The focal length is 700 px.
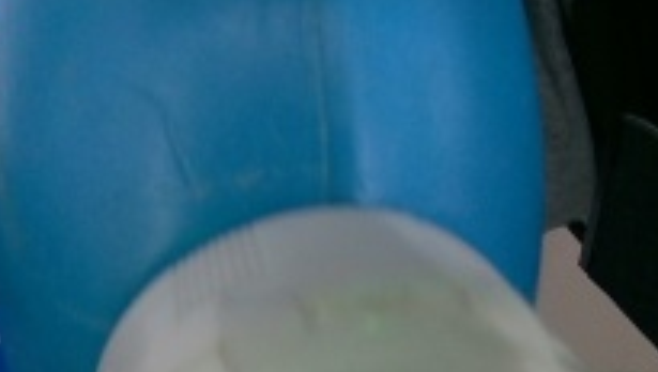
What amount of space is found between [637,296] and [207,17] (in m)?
0.066

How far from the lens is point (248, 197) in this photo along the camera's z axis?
7.5cm

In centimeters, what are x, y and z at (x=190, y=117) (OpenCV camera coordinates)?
(-1.5, -0.7, 7.4)

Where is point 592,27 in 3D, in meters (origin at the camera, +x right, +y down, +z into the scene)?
(0.133, -0.083, 0.386)

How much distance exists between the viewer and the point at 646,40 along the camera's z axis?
37.2cm

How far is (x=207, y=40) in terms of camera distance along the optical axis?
74mm

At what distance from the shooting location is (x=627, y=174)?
10.0cm

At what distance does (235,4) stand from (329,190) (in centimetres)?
2.3

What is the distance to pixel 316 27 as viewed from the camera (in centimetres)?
7.6

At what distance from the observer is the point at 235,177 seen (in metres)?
0.075

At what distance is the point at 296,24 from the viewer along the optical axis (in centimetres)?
7.5

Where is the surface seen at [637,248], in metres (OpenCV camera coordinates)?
(0.038, 0.008, 0.099)

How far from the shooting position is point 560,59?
0.400m

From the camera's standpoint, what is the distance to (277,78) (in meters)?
0.075
